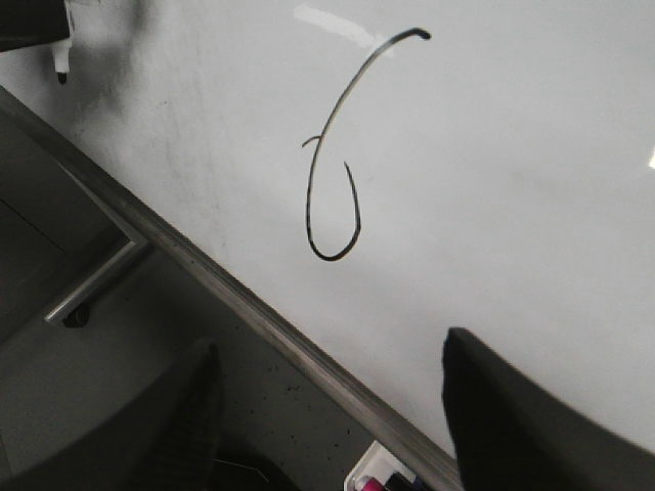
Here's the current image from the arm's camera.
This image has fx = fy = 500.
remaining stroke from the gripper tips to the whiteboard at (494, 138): 9.5 centimeters
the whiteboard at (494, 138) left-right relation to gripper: right
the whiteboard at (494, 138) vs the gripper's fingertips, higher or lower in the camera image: higher
